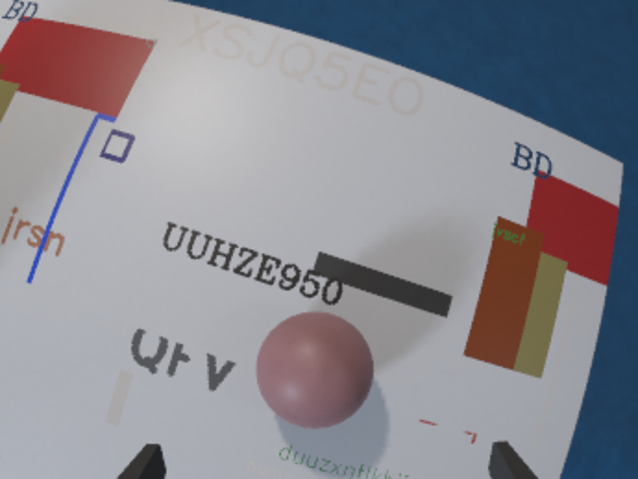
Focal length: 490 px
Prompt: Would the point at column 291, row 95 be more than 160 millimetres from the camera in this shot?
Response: yes

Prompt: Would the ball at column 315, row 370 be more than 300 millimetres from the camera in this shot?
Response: no

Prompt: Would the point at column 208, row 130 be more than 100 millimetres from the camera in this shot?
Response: yes

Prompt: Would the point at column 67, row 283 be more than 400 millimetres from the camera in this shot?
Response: no

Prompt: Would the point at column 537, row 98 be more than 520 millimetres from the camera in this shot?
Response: yes

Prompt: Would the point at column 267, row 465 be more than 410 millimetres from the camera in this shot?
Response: no

